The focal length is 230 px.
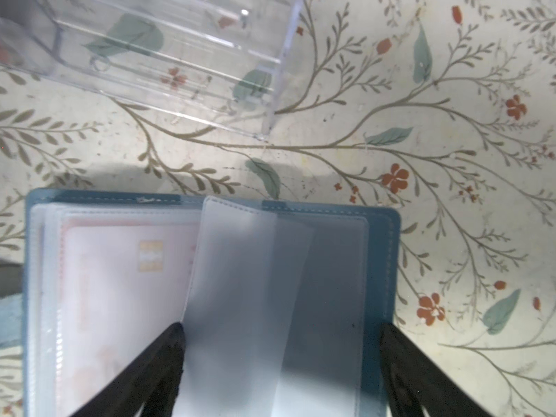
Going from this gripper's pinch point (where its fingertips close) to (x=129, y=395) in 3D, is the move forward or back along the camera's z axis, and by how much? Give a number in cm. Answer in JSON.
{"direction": "back", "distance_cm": 3.3}

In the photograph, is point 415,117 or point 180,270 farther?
point 415,117

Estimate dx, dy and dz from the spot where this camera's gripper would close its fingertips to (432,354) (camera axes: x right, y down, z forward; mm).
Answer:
(92, 33, 44)

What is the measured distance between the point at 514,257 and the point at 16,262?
0.883 feet

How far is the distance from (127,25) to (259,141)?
0.078 metres

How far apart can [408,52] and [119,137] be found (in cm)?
15.7

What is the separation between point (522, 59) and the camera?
13.8 centimetres

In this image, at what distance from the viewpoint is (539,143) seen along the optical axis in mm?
142

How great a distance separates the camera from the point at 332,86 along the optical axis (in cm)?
12.3

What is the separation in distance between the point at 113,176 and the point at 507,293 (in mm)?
234

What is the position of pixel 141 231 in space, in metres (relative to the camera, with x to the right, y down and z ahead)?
(-0.051, 0.008, 0.090)

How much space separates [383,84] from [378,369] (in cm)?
13.1

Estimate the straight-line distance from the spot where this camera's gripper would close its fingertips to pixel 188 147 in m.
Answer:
0.091

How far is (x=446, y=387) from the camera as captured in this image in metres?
0.063

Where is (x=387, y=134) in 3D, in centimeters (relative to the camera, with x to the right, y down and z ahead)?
(6.2, -3.9, 12.9)

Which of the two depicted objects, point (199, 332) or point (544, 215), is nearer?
point (199, 332)

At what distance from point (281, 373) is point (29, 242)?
0.340 feet

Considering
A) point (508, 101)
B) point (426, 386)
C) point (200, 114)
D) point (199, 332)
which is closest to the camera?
point (426, 386)

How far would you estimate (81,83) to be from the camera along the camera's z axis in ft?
0.354

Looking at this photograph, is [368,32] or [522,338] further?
[522,338]

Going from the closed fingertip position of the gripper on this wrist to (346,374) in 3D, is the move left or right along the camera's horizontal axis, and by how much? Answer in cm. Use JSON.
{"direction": "right", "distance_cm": 2.7}

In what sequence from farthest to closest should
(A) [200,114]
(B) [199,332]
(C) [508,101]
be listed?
1. (C) [508,101]
2. (A) [200,114]
3. (B) [199,332]

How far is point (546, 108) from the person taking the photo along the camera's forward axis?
0.142 meters

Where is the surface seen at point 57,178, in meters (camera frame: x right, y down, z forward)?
(-0.101, -0.013, 0.109)

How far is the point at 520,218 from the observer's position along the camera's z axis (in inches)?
5.63

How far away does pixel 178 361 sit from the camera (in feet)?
0.286

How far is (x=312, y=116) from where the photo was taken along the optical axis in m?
0.123
